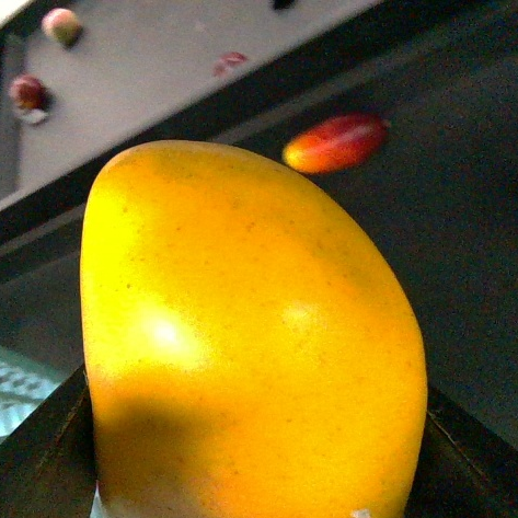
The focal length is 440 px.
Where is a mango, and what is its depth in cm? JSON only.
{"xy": [251, 329], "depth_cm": 6.3}
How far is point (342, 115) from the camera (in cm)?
53.6
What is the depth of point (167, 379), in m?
0.066
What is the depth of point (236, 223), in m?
0.069
